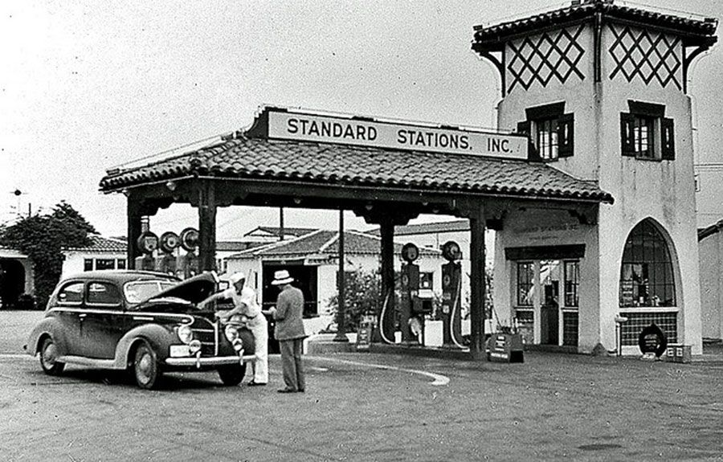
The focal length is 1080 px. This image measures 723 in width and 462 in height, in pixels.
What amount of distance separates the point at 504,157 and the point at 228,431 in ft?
46.1

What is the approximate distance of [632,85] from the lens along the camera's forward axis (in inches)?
965

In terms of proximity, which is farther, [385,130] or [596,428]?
[385,130]

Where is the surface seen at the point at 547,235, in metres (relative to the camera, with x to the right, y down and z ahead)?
(4.28, 0.11, 24.94)

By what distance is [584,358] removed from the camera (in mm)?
22625

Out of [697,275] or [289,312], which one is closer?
[289,312]

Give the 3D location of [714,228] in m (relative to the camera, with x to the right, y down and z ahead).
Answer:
(9.85, -0.07, 30.20)

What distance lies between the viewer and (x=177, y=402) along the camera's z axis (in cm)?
1379

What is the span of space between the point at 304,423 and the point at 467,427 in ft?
5.90

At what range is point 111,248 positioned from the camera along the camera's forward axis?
60562mm

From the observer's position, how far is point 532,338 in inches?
995

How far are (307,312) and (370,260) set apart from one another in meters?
3.34

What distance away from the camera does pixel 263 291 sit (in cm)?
4844

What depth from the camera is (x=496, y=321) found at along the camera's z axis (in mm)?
26375

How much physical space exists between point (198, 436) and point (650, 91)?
16991mm

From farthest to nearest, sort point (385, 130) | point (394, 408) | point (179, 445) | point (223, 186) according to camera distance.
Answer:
point (385, 130) → point (223, 186) → point (394, 408) → point (179, 445)

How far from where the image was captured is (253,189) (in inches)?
732

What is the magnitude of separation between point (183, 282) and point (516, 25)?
500 inches

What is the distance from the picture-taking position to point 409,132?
22594 millimetres

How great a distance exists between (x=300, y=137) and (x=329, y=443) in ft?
37.1

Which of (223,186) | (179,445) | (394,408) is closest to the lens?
(179,445)

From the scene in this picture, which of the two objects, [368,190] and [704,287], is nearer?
[368,190]

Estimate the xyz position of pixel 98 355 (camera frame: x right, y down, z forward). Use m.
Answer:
(-3.90, 1.85, 16.06)
